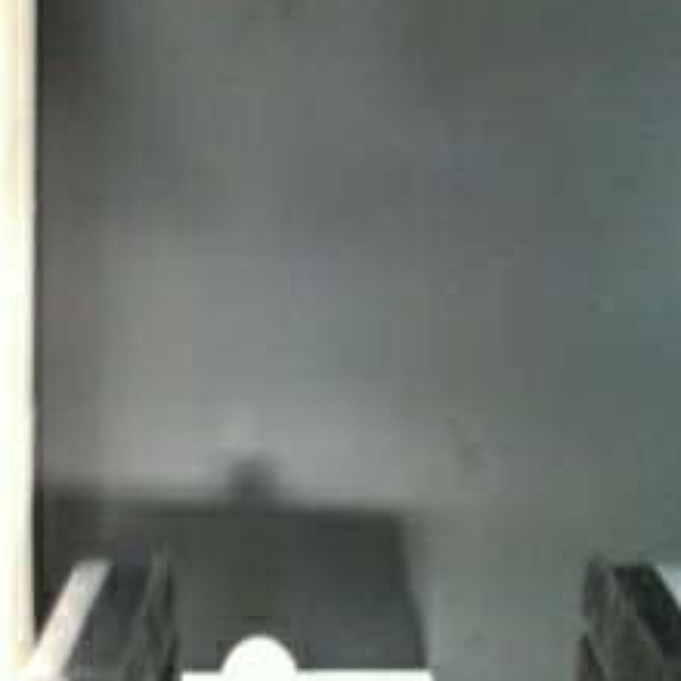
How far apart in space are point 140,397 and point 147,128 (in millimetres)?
37

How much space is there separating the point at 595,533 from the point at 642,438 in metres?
0.022

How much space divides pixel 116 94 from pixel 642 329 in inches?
5.83

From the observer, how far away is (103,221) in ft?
0.372

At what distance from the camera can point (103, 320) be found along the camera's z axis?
118mm

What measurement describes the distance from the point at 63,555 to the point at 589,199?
0.150m

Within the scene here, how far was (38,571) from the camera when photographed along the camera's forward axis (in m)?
0.127

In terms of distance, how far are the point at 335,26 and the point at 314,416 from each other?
0.056 metres

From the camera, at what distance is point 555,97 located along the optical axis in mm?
128

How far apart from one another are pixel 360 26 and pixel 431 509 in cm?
7.9

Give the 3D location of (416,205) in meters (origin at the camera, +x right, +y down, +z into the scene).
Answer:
(0.020, -0.020, 0.126)

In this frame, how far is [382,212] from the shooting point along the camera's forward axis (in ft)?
0.410

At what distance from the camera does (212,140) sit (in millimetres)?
114

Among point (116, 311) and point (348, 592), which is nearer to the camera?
point (116, 311)

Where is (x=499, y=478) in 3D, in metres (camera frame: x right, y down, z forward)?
(0.048, 0.023, 0.148)

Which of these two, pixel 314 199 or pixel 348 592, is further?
pixel 348 592

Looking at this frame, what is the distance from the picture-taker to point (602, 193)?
0.135 meters

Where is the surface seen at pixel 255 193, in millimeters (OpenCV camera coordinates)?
(-21, -20, 118)

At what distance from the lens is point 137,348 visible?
0.395ft

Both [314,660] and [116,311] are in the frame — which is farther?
[314,660]

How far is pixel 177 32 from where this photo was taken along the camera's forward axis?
109mm
